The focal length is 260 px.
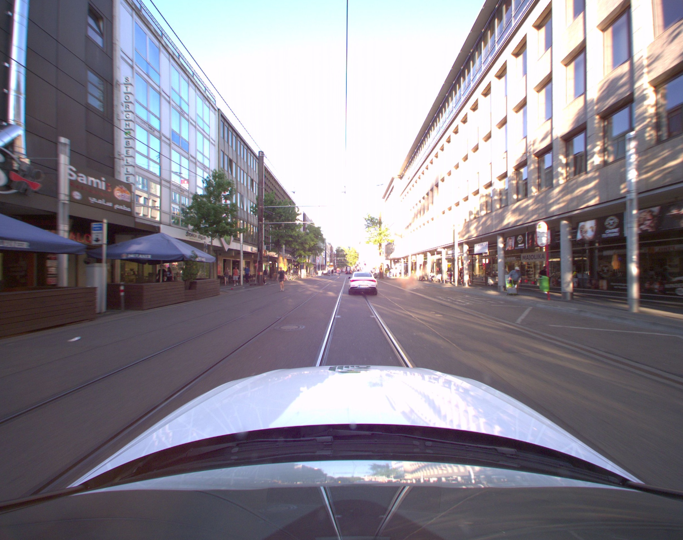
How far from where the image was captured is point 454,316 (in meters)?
8.87

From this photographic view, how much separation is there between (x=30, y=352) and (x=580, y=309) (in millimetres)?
14529

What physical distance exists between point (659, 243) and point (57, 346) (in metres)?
24.1

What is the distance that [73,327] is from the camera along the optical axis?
6.84 meters

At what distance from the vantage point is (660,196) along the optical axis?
8.72m

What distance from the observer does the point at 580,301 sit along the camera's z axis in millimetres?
11033

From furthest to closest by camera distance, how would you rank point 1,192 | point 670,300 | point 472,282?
point 472,282 → point 670,300 → point 1,192

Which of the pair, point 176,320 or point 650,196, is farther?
point 650,196

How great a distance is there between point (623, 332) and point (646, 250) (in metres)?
16.7

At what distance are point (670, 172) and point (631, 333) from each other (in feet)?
18.4

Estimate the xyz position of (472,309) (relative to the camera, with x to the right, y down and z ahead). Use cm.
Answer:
(523, 166, 1060)

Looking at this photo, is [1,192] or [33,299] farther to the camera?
[1,192]

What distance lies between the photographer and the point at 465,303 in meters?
12.1

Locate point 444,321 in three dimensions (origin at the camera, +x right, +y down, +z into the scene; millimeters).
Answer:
(2970, 1578, 7750)

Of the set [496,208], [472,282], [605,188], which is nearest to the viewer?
[605,188]

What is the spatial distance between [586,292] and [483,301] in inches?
272

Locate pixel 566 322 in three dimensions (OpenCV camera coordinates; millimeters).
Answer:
(6542, 1572, 7578)

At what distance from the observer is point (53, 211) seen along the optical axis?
29.8 ft

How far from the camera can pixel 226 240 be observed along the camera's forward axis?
70.2 feet

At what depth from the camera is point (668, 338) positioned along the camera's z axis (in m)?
5.64

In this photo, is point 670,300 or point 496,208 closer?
point 670,300

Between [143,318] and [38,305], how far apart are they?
7.40 feet

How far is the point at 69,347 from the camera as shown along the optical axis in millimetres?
5067
